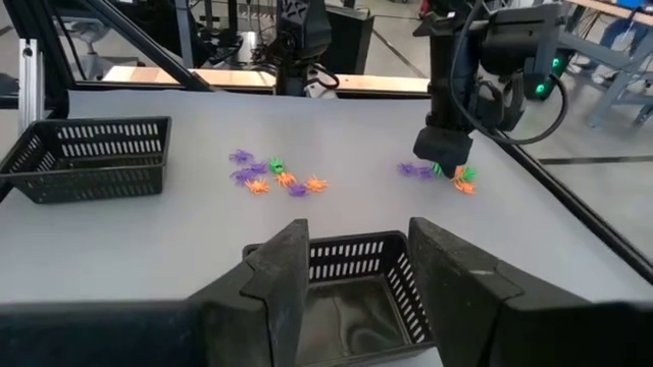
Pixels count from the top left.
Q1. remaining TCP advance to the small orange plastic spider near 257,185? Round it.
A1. 0.29 metres

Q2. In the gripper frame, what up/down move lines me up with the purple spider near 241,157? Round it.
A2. down 0.07 metres

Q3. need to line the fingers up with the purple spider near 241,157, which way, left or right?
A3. left

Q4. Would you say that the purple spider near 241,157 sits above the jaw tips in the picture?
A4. yes

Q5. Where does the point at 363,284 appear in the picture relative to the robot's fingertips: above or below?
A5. below

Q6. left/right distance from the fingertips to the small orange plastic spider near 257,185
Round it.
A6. left 0.10 metres

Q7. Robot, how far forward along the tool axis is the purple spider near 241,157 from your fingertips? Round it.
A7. 0.34 metres

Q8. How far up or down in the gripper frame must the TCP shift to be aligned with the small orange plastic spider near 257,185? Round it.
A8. down 0.09 metres

